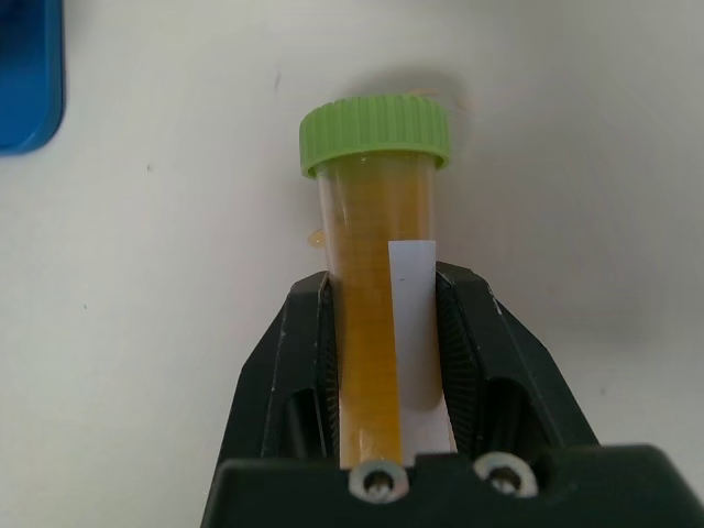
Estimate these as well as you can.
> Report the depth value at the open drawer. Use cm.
Not in frame.
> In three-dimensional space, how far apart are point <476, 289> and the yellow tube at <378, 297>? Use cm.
1.9
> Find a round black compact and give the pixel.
No round black compact in this image.
